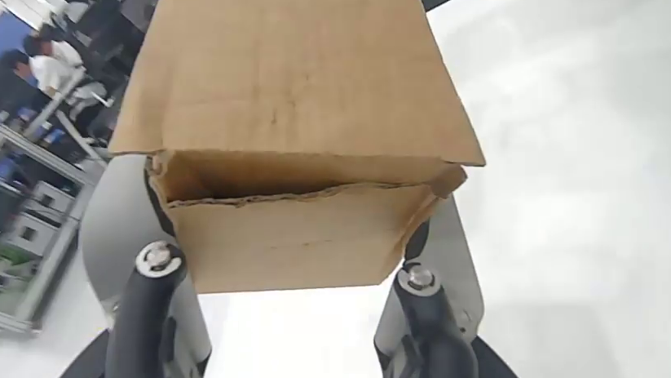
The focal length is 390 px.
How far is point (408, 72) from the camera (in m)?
0.105
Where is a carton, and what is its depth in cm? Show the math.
Pixel: (286, 88)
Edge pixels: (115, 128), (476, 138)
Span in the image = √((476 - 115)² + (138 - 128)²) = 361 px
Real span ≈ 8.5 cm
Depth = focal length × real span / span in the image = 390 × 8.5 / 361 = 9.2 cm
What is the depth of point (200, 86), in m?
0.097
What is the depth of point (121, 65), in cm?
398.0
